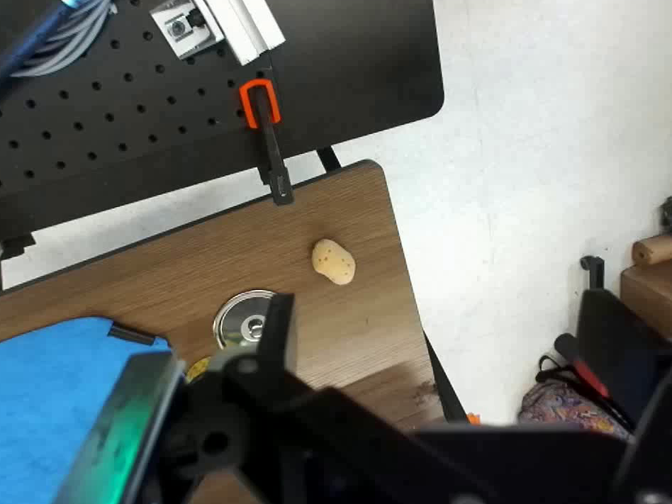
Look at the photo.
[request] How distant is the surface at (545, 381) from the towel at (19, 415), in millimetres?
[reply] It comes to 1876 millimetres.
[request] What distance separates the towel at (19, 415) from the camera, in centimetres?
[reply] 59.3 centimetres from the camera.
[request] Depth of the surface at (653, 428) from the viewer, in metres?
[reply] Estimated at 0.085 metres.
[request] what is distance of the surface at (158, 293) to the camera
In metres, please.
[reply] 0.575 metres.
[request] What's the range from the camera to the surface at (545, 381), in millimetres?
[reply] About 2017 millimetres from the camera.
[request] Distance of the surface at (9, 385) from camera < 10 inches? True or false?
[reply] False.
